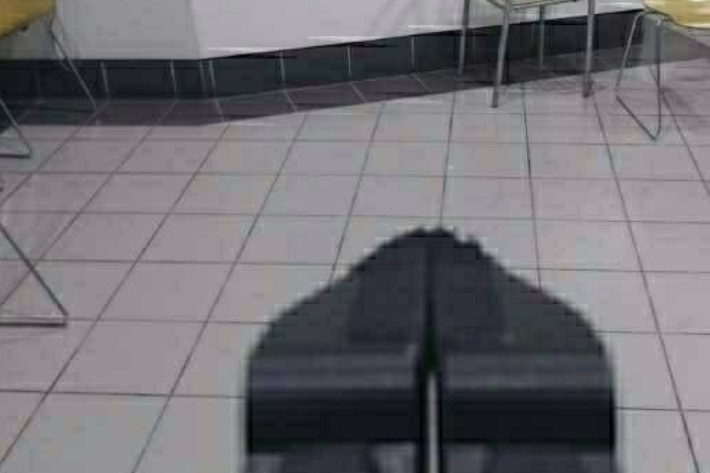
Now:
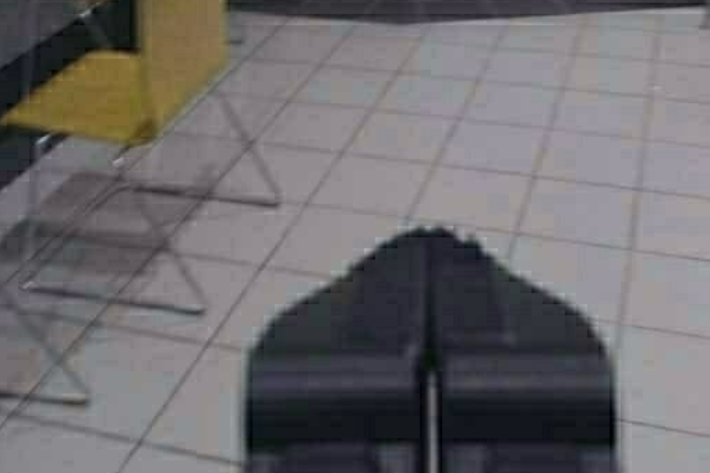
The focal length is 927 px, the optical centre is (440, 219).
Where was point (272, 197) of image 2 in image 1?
[60, 316]
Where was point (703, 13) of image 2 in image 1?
[492, 93]
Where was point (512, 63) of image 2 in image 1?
[311, 155]
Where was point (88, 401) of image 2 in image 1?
out of view
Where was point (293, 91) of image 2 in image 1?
[85, 202]
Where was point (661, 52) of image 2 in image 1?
[455, 132]
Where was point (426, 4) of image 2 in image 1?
[223, 104]
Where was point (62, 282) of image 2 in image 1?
out of view
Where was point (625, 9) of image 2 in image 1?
[419, 94]
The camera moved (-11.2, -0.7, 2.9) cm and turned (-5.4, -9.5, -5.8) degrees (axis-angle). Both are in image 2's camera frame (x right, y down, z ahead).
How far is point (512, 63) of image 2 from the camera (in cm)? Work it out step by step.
Same point in image 1: (311, 155)
Lens distortion: small
With the camera's turn undone = (311, 155) rotated by (5.4, 9.5, 5.8) degrees = (476, 62)
Disparity in x = 476 − 512 = -36 px
Pixels from centre = 476 − 440 = 36 px
Depth = (focal length × move right − pixels from centre × move ahead) ÷ disparity = (927 × (-11.2) − 36 × 2.9) ÷ (-36) = (-10382.4 − 104.4) ÷ (-36) = -10486.8 ÷ (-36) = 291.3 cm
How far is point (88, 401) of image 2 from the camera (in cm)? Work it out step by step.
Same point in image 1: out of view, so can't triangulate
Depth ≈ 174.9 cm
